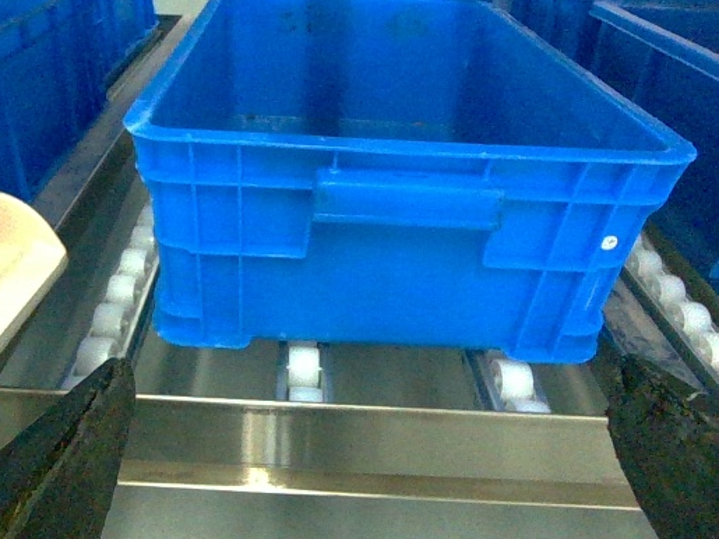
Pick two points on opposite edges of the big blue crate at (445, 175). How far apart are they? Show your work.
Real span: about 31.3 cm
Edge pixels: (138, 162), (671, 186)
Span in pixels = sqrt((671 - 138)^2 + (186 - 162)^2) = 534 px
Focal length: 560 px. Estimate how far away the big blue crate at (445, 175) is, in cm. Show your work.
Distance from the camera = focal length * real span / span in pixels = 560 * 31.3 / 534 = 32.8 cm
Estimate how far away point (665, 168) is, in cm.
31.9
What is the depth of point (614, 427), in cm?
9.9
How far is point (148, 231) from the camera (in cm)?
52.8
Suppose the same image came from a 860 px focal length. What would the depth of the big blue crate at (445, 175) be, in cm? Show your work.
Distance from the camera = focal length * real span / span in pixels = 860 * 31.3 / 534 = 50.4 cm
